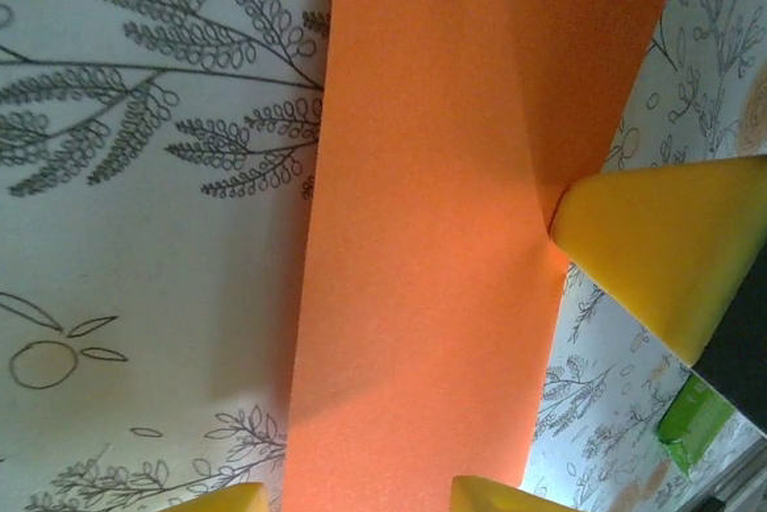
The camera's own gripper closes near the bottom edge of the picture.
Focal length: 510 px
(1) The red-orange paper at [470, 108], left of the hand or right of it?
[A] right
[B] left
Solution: [A]
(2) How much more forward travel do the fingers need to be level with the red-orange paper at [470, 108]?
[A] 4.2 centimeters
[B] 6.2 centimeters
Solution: [A]
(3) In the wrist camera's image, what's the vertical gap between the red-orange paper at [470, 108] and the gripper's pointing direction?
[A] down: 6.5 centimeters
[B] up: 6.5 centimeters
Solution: [B]
